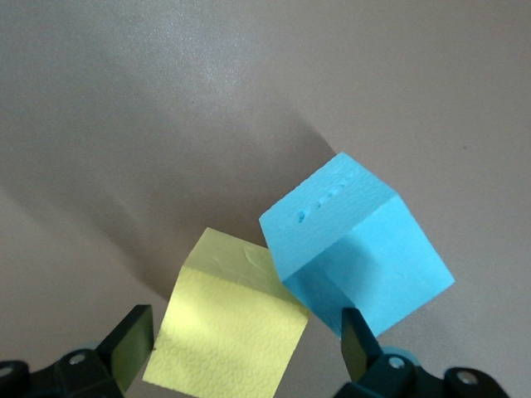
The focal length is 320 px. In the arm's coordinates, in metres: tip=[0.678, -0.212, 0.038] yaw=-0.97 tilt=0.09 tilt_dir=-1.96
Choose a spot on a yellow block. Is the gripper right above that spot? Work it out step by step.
Yellow block: at (228, 336)
Spot straight below the gripper: (247, 324)
Gap right in the image: about -0.009 m
Gap up in the image: about 0.007 m (as if seen from straight overhead; perspective puts the point's pixel below the landing spot)
Image right, in the arm's axes = (cos(yaw), sin(yaw)) = (cos(-0.97), sin(-0.97)) = (0.565, -0.825)
Image up, in the arm's axes = (-sin(yaw), cos(yaw)) = (0.825, 0.565)
Move = gap right * image right + gap up * image up = -0.009 * (0.565, -0.825) + 0.007 * (0.825, 0.565) = (0.001, 0.011) m
Goal = tip + move = (0.678, -0.212) + (0.001, 0.011) = (0.679, -0.201) m
Distance to move = sqrt(0.001^2 + 0.011^2) = 0.011 m
Lined up (within 0.02 m)? 0.011 < 0.02, so yes
